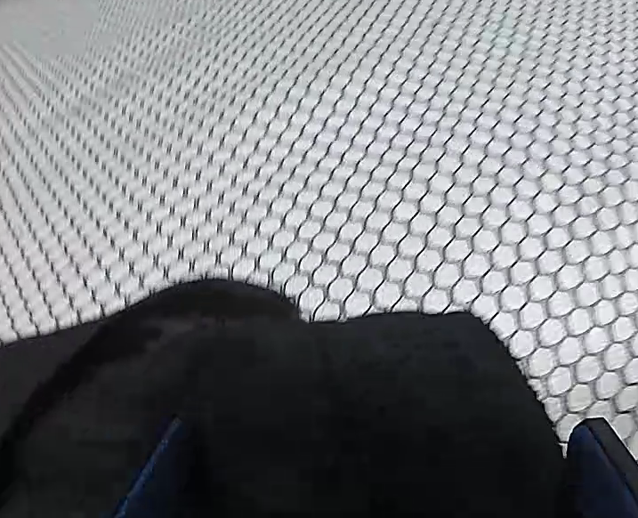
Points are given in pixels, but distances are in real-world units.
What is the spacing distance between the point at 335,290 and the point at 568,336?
0.280ft

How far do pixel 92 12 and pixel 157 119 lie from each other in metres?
0.19

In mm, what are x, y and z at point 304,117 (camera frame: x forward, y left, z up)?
(253, 8, 68)

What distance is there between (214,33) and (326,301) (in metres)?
0.21

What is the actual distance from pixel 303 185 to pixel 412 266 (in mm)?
63

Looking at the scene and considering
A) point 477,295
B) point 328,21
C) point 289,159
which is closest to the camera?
point 477,295

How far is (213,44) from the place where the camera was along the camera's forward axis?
0.31 m

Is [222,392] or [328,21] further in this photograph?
[328,21]

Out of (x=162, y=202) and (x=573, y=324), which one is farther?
(x=162, y=202)

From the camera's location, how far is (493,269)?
18.9 cm

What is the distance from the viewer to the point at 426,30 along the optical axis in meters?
0.27

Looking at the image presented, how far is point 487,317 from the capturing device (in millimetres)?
179

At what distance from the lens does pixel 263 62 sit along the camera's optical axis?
0.29 meters

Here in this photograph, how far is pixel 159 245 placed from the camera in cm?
22.7

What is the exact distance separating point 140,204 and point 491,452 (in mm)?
191

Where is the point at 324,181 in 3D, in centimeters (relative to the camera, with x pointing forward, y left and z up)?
(22.8, -0.2, 3.3)

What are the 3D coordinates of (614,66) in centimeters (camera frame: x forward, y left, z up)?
(23.3, -14.9, 10.1)

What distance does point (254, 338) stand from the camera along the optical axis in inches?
6.39

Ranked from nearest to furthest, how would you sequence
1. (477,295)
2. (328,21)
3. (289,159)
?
1. (477,295)
2. (289,159)
3. (328,21)

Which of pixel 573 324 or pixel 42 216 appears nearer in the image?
pixel 573 324

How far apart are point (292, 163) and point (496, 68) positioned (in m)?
0.11

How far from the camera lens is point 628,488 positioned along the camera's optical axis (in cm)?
8.1

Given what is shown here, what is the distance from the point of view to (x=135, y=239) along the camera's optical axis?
0.23 m
